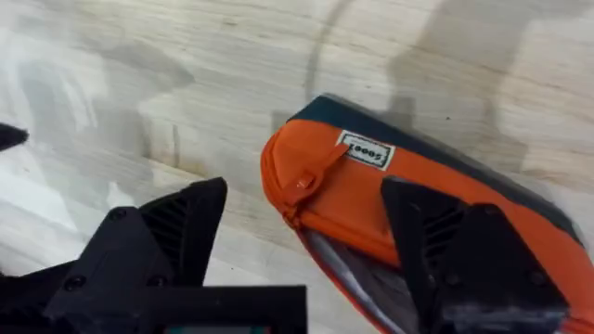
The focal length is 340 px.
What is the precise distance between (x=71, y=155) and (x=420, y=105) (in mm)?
374

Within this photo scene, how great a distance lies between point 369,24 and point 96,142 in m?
0.30

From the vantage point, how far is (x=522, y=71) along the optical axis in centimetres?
21.8

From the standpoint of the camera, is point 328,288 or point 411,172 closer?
point 411,172

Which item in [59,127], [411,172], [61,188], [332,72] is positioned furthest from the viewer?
[61,188]

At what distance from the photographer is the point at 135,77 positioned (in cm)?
31.7

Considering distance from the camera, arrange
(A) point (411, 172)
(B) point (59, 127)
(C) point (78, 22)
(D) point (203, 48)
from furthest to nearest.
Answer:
(B) point (59, 127) > (C) point (78, 22) > (D) point (203, 48) > (A) point (411, 172)

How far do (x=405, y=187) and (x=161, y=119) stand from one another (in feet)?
0.82

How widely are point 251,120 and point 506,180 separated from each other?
20.3 centimetres

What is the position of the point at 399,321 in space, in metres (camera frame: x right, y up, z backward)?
(0.061, -0.098, -0.208)

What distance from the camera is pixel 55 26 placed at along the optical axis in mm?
326

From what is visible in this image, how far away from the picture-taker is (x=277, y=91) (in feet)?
0.91

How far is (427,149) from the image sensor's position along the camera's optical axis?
240 mm

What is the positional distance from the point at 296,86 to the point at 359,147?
3.22 inches

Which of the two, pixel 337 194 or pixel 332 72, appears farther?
pixel 332 72

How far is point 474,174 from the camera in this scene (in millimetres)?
239

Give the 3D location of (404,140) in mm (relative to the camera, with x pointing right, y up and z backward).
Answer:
(73, 15, -239)

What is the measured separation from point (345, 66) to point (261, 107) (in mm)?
79

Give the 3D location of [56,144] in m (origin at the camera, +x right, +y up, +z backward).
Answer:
(-0.278, 0.020, -0.385)

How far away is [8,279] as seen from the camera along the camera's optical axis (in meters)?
0.23

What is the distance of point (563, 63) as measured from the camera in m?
0.21

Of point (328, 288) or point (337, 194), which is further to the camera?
point (328, 288)

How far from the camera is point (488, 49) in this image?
21.9cm
